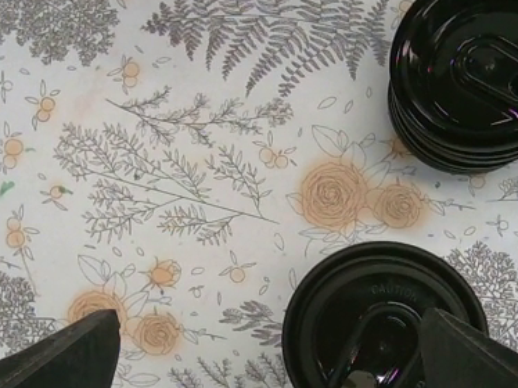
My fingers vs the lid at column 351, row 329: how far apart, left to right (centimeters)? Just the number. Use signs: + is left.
-3.4
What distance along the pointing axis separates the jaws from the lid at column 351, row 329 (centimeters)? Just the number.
4.2
